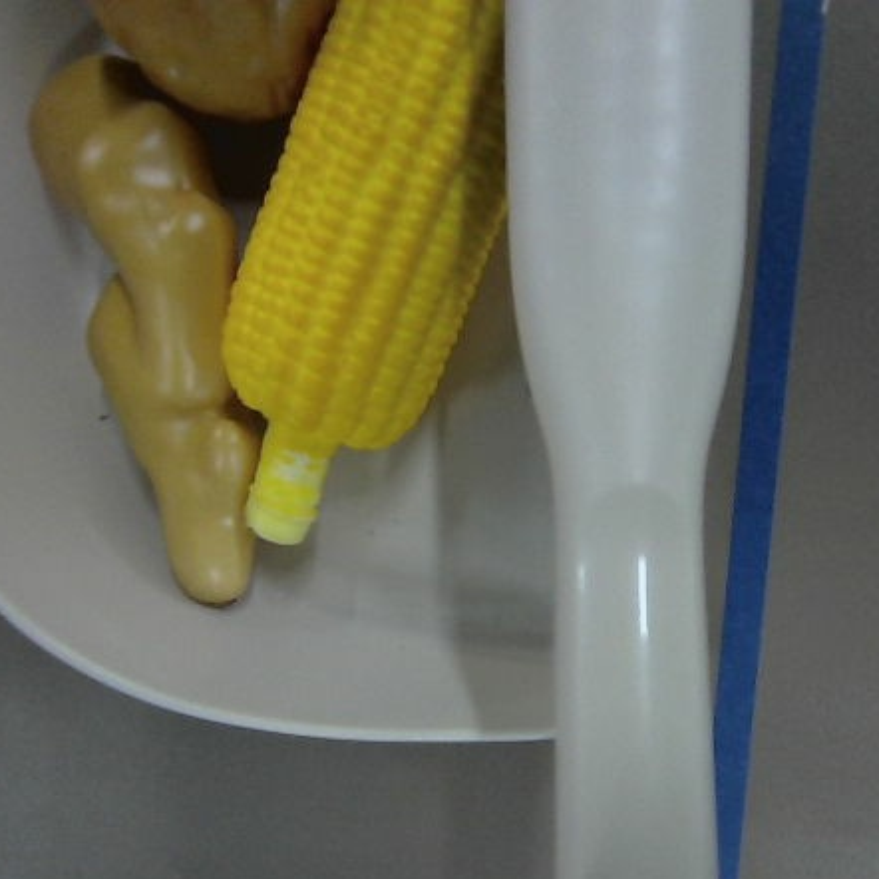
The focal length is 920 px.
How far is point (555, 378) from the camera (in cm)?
13.8
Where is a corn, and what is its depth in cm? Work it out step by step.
Location: (382, 209)
Endpoints: (257, 223), (469, 301)
Apparent size = sqrt((469 - 257)^2 + (301 - 223)^2) = 226 px
Real size: about 4.8 cm
Distance from the camera = focal length * real size / apparent size = 920 * 4.8 / 226 = 19.5 cm
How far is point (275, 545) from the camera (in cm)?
24.4
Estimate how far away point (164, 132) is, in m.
0.203
